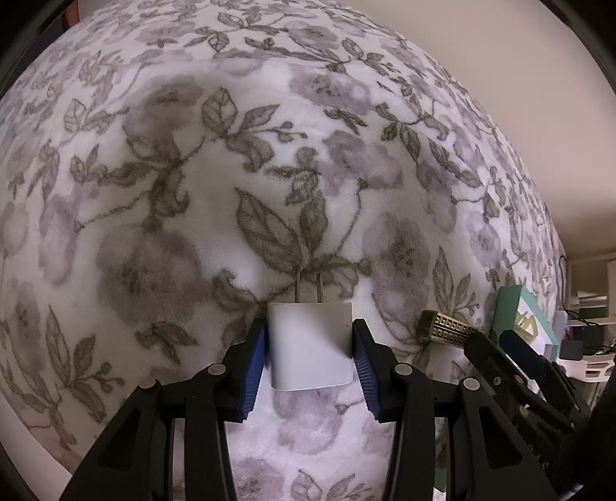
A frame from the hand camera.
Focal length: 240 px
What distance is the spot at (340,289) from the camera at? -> 14.1 cm
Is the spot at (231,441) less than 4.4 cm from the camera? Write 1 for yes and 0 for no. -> 0
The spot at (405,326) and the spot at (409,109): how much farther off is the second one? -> 2.4 cm
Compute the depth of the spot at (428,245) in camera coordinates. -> 16.8 cm
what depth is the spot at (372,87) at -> 16.3 cm
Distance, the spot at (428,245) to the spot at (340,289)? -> 8.4 cm
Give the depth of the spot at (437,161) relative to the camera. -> 18.4 cm
